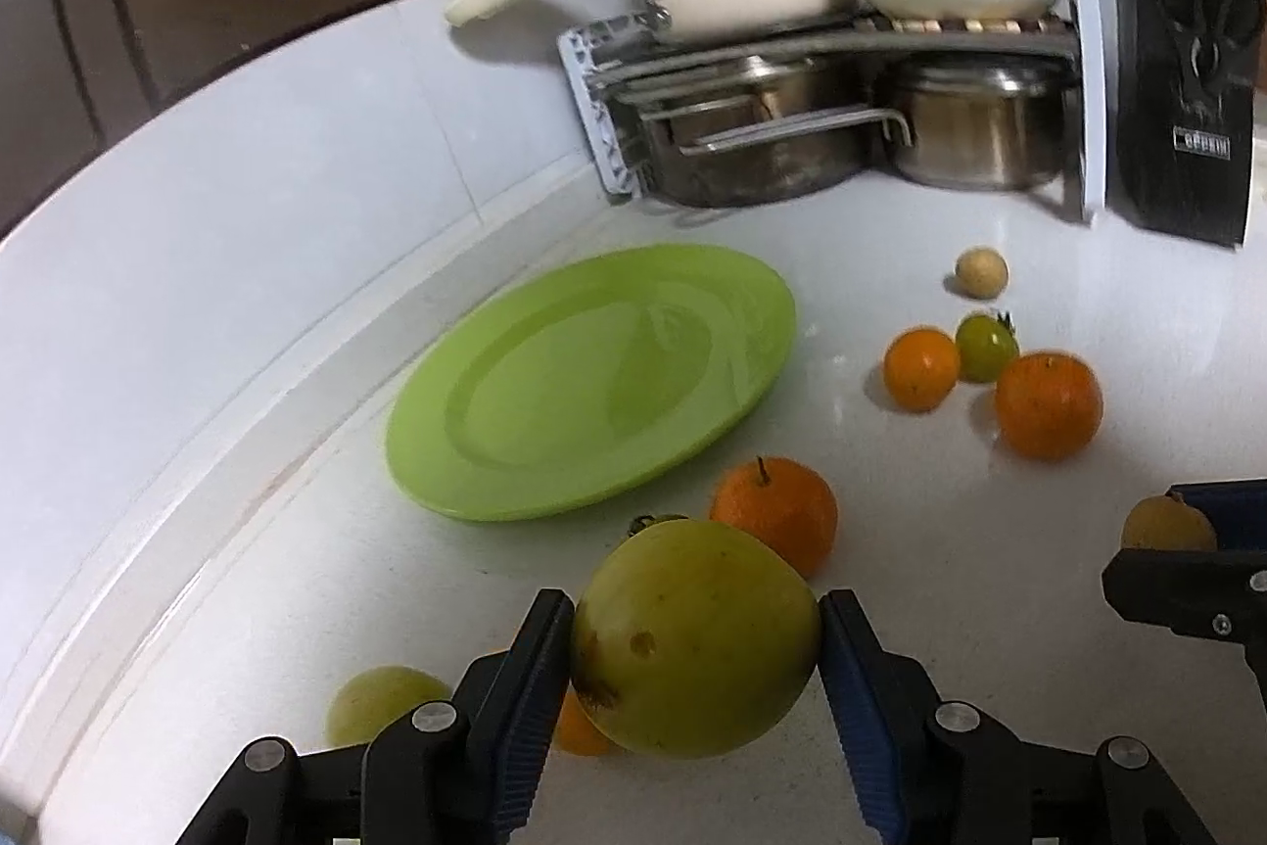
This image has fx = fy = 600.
<question>i need to know: does the green plate near (605, 370) go farther from the camera or closer to the camera when it's moved to the large yellow-green fruit near (698, 634)?</question>
<answer>closer</answer>
<question>To land on the large yellow-green fruit near (698, 634), should the green plate near (605, 370) move up or down on screen?</question>
<answer>down</answer>
<question>Does the large yellow-green fruit near (698, 634) measure wider than 1 inch? Yes or no?</question>
<answer>yes</answer>
